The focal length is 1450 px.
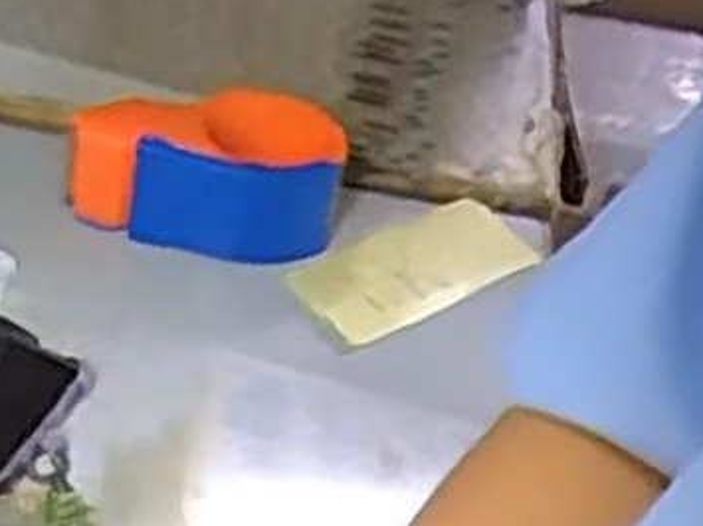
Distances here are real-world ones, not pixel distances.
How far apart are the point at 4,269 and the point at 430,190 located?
0.243 meters

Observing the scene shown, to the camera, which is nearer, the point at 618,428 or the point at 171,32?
the point at 618,428

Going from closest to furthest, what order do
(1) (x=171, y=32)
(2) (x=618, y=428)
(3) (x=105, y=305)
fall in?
(2) (x=618, y=428) → (3) (x=105, y=305) → (1) (x=171, y=32)

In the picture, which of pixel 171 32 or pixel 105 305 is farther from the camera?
pixel 171 32

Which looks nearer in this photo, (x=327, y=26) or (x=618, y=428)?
(x=618, y=428)

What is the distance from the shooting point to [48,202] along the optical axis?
0.760 m

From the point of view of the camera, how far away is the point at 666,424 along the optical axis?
34.7 cm

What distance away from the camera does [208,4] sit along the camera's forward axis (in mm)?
797

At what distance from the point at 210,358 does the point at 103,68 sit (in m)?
0.222

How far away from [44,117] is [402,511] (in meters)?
0.416

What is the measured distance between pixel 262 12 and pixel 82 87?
12.9 centimetres

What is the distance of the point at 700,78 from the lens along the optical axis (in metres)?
1.611

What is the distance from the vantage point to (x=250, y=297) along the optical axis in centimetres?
74.9

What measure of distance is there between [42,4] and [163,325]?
222mm

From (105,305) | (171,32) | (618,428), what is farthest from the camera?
(171,32)

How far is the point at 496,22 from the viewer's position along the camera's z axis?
29.51 inches

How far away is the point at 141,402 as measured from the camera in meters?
0.674

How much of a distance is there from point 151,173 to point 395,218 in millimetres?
145

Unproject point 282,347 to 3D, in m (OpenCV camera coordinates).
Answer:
(-0.034, 0.041, 0.712)

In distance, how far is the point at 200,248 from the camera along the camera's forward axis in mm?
758

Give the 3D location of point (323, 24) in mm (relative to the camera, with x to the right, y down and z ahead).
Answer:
(-15, -132, 792)

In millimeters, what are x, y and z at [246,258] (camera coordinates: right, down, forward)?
(-55, -3, 761)

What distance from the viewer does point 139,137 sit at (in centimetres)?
72.0
